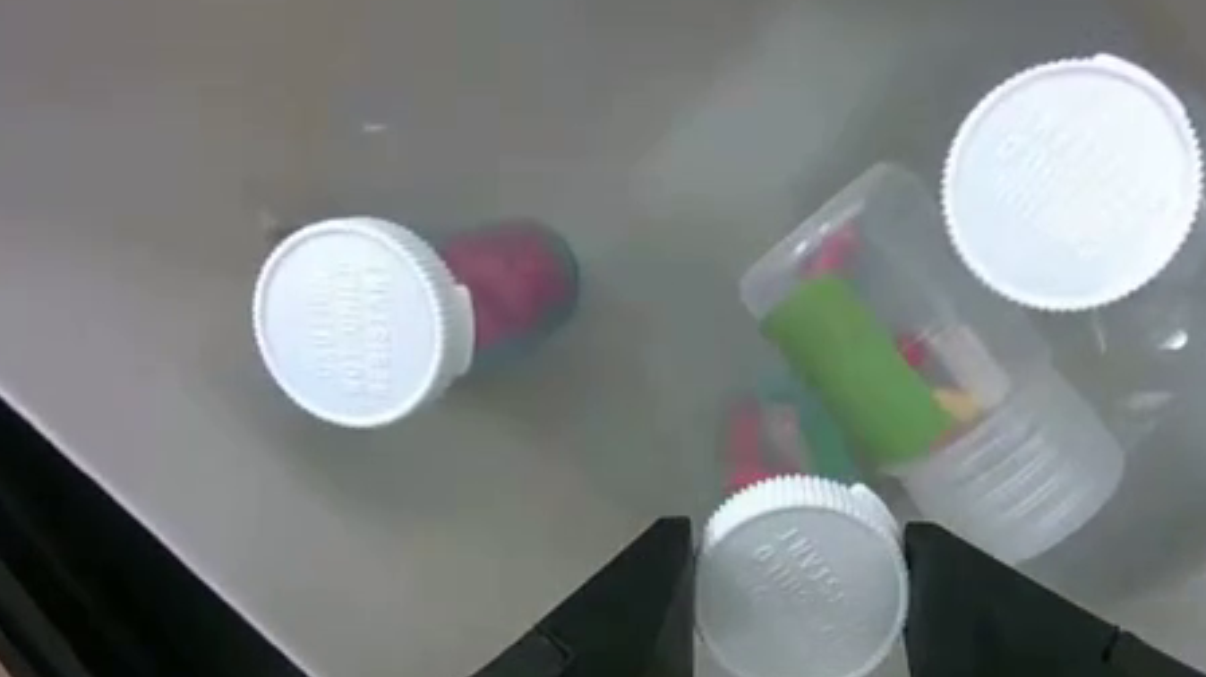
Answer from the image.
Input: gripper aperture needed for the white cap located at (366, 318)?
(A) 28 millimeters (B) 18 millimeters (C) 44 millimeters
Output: A
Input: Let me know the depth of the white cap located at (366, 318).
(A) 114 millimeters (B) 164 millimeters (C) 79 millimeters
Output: A
